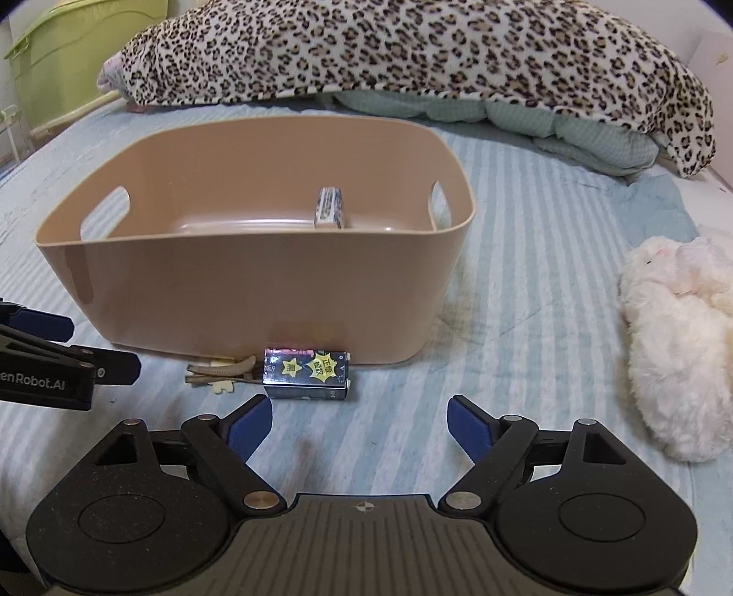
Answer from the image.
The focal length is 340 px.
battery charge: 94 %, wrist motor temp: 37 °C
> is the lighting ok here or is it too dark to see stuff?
Well lit, easy to see
> Give the depth of the leopard-print blanket at (412,51) relative to the camera. I need it in millimetres. Roughly is fine.
About 442 mm
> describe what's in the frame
A robot gripper faces a beige tub with a small dark starred box in front of it, on a bed with striped covers, a leopard-print bundle and a fluffy white item.
> Which sits further from the lens, pixel (208,124) or pixel (316,31)?
Pixel (316,31)
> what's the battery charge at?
The battery charge is at 94 %.
> Does the camera see pixel (292,271) at a greater distance than the beige hair clip at (220,369)? True or false?
False
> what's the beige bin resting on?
A striped light blue bed cover
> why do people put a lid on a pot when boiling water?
A lid traps heat and steam, so the water boils faster.
